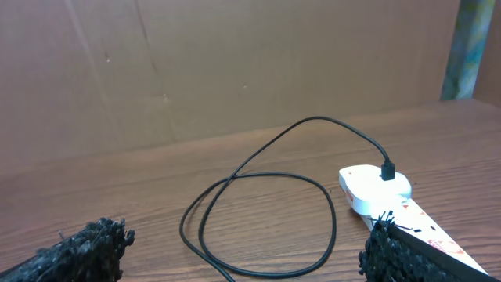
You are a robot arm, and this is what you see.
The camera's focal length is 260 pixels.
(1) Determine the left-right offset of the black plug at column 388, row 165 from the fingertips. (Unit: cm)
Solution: Right: 16.5 cm.
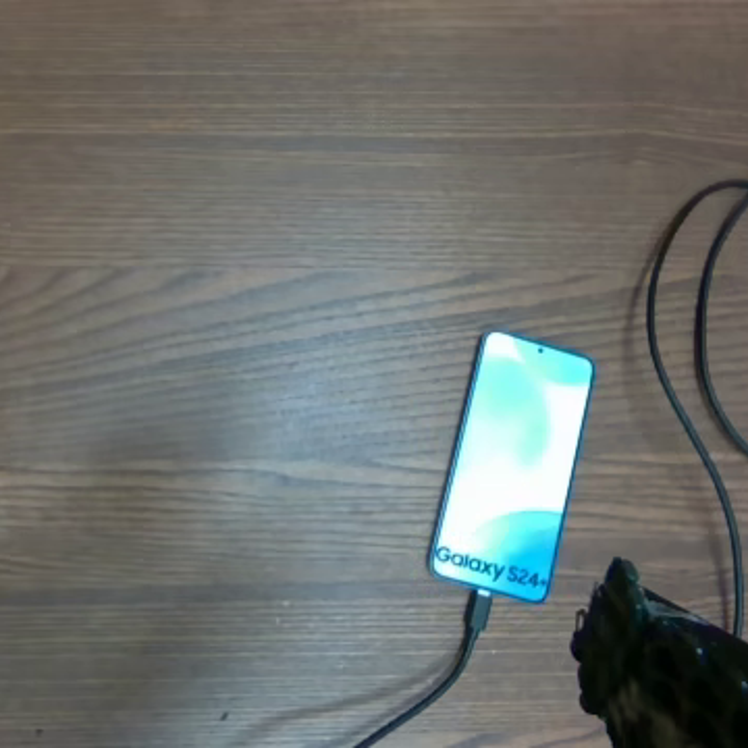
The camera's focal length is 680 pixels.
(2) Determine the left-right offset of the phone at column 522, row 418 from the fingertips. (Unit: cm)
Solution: Right: 15.3 cm.
